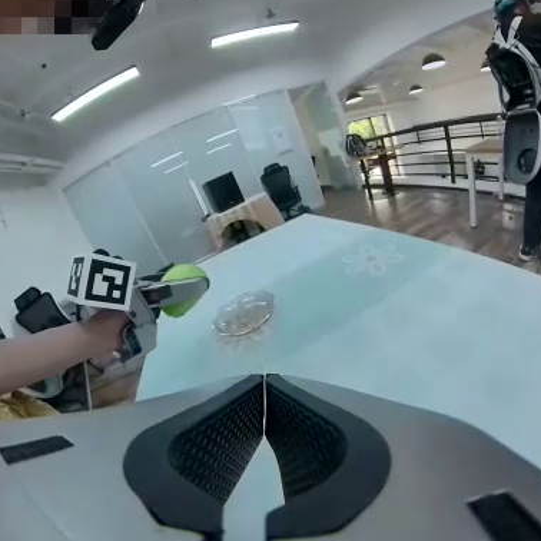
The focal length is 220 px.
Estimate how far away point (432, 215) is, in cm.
216.6
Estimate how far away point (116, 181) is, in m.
3.061
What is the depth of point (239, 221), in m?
3.510
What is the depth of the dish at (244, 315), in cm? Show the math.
Physical size ≈ 16.1 cm
Edges: (215, 329), (274, 300)
Size in the image = sqrt((274 - 215)^2 + (329 - 300)^2) = 66 px
Distance = focal length * physical size / size in the image = 220 * 16.1 / 66 = 53.7 cm
